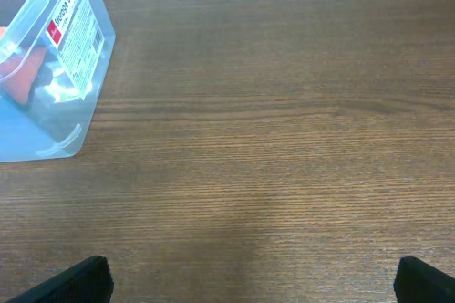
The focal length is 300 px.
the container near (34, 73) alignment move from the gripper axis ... 14cm to the left and 5cm up
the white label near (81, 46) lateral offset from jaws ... 14cm to the left
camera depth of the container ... 19cm
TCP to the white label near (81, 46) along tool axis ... 19cm
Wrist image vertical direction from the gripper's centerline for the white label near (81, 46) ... Up
